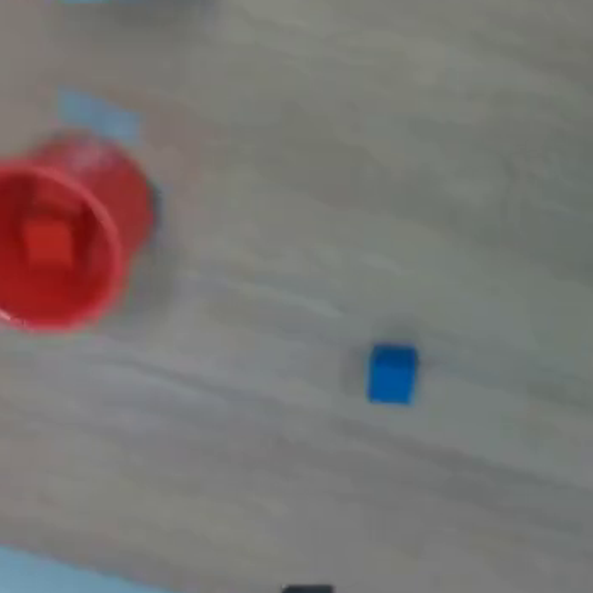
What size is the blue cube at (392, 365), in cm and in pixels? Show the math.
Real size ~ 3.4 cm
Edges: (389, 404), (394, 344)
Size in pixels = sqrt((394 - 389)**2 + (404 - 344)**2) = 60 px
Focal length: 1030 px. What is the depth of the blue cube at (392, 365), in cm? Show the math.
Depth = focal length * real size / size in pixels = 1030 * 3.4 / 60 = 58.4 cm
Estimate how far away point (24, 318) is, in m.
0.536
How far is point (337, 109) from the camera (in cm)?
55.6
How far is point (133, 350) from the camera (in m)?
0.625
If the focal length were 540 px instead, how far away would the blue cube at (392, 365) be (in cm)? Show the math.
Depth = focal length * real size / size in pixels = 540 * 3.4 / 60 = 30.6 cm
